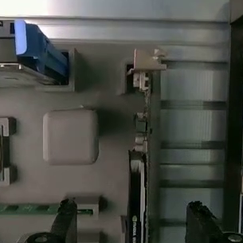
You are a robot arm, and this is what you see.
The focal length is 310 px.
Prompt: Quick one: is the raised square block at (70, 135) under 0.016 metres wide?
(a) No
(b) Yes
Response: (a)

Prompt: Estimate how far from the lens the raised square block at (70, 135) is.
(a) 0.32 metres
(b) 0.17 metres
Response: (b)

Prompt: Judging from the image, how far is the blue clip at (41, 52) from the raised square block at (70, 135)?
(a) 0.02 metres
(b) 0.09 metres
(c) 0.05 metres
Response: (c)

